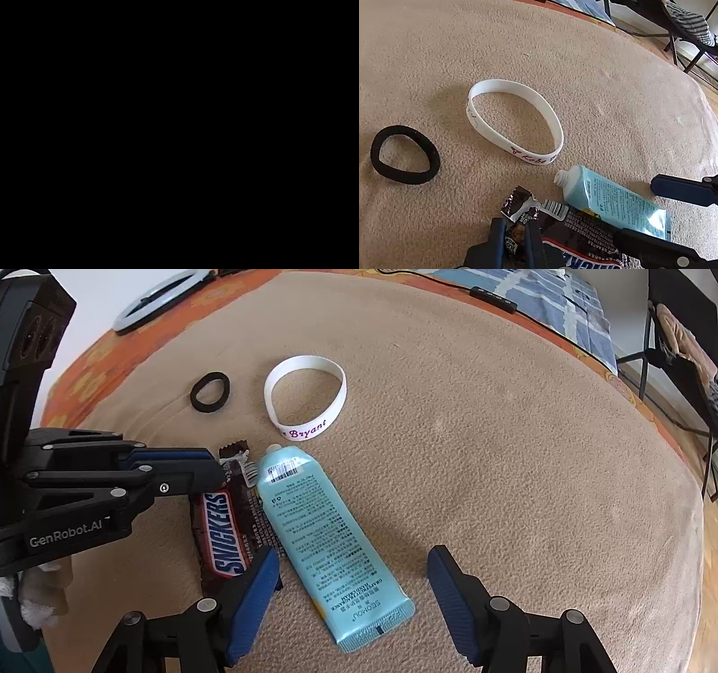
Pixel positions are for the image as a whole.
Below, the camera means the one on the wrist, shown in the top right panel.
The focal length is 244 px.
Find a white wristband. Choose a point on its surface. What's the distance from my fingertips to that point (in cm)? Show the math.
Where the fingertips would meet: at (512, 228), depth ≈ 13.1 cm
White wristband: at (516, 126), depth ≈ 16.1 cm
Forward = object depth - fingertip depth = 16.1 - 13.1 = 3.0 cm
Right of the fingertips ≈ 0.2 cm
Down from the fingertips ≈ -6.0 cm
Straight-line distance = √(forward² + right² + down²) = √(3.0² + 0.2² + (-6.0)²) = 6.7 cm
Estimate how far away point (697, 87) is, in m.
0.364
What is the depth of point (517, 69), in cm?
19.4
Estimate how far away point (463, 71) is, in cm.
17.5
